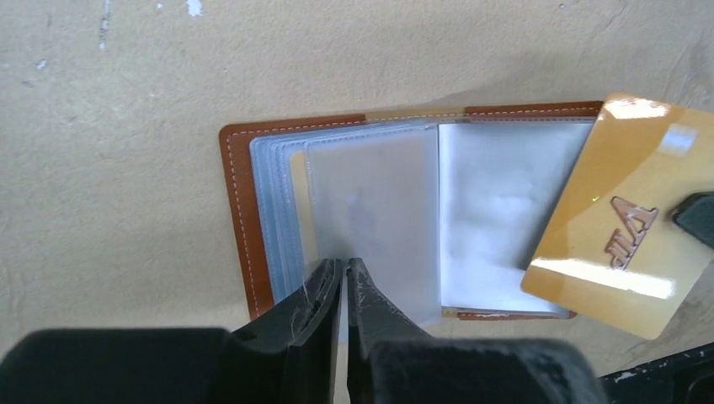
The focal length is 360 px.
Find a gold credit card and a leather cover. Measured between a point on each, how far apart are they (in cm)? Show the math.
Gold credit card: at (618, 264), depth ≈ 13.5 cm
Leather cover: at (237, 135), depth ≈ 13.8 cm
Offset in the image plane ≈ 15.3 cm
Depth offset = 13.8 − 13.5 = 0.3 cm
Distance = √(offset in the image plane² + depth offset²) = √(15.3² + 0.3²) = 15.3 cm
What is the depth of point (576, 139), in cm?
13.6
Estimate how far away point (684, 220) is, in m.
0.122
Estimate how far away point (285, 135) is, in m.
0.138
